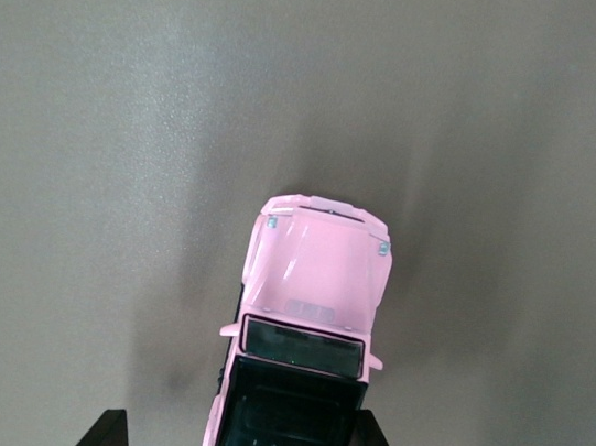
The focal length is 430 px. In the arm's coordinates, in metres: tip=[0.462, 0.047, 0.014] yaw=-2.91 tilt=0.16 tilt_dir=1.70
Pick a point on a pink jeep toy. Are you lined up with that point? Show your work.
Pink jeep toy: at (294, 367)
Where the gripper would land: (237, 422)
Offset right in the picture ≈ 0.021 m
Offset up in the picture ≈ 0.037 m
Picture right, in the arm's axes = (cos(yaw), sin(yaw)) = (cos(-2.91), sin(-2.91)) = (-0.973, -0.230)
Picture up, in the arm's axes = (-sin(yaw), cos(yaw)) = (0.230, -0.973)
Move = offset right · picture right + offset up · picture up = 0.021 · (-0.973, -0.230) + 0.037 · (0.230, -0.973) = (-0.012, -0.041) m
New position = tip + move = (0.462, 0.047) + (-0.012, -0.041) = (0.450, 0.006) m
Length of the move = √((-0.012)² + (-0.041)²) = 0.043 m
Lined up (within 0.02 m)? 0.043 ≥ 0.02, so no
